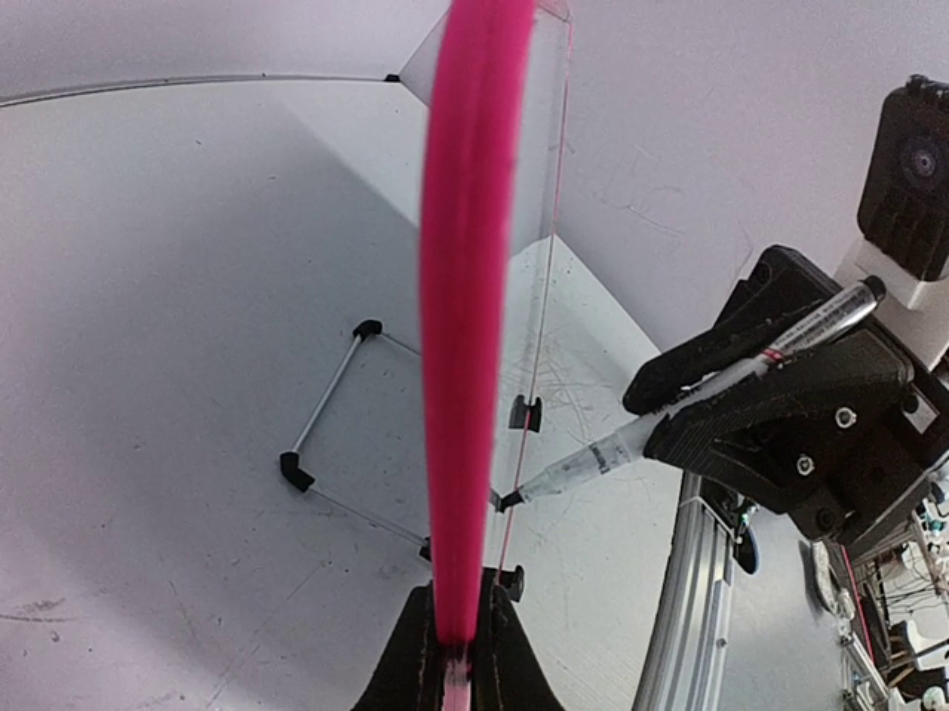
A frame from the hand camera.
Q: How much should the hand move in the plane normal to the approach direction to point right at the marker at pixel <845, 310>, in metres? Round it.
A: It's 0.11 m right and 0.05 m up.
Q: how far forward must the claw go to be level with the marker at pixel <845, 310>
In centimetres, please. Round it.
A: Looks like 5 cm.
